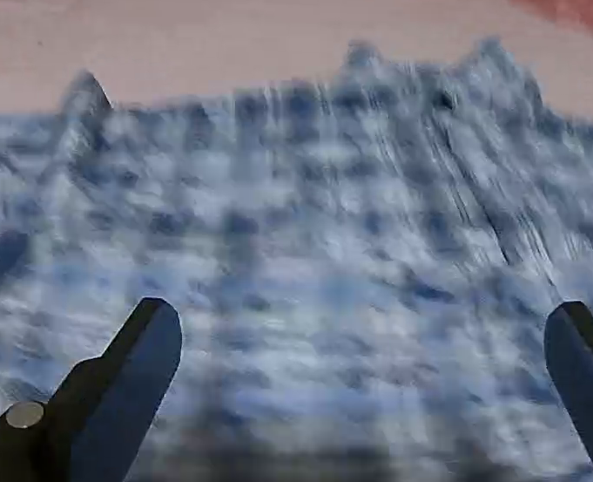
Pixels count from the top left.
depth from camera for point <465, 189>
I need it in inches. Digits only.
14.9

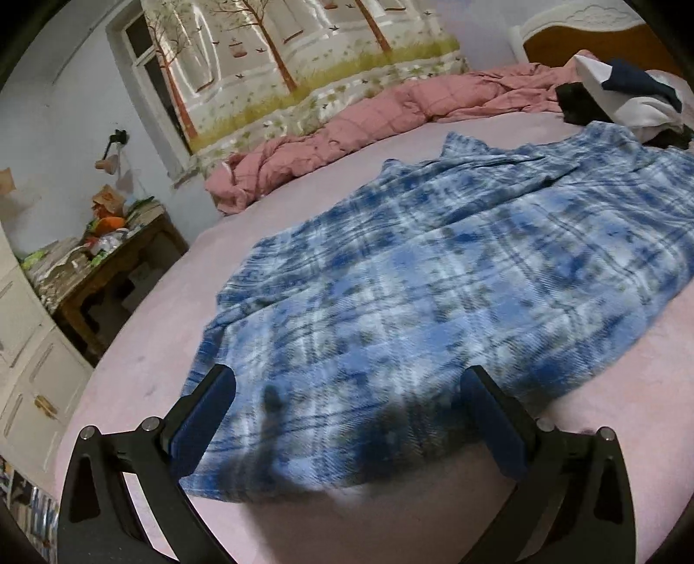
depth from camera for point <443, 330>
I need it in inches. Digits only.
5.0

